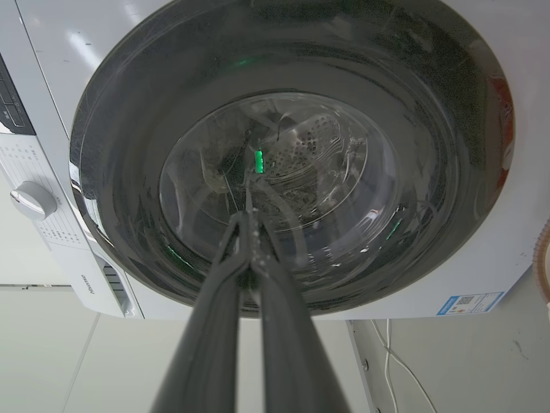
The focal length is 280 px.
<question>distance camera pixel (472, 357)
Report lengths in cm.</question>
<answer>Its depth is about 71.1 cm.</answer>
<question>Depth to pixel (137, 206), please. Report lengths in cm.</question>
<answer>33.0 cm.</answer>
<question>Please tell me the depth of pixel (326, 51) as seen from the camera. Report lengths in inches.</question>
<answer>I'd say 9.2 in.</answer>
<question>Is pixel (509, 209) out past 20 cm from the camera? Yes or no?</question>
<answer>Yes</answer>
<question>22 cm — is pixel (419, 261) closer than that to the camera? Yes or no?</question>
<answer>No</answer>
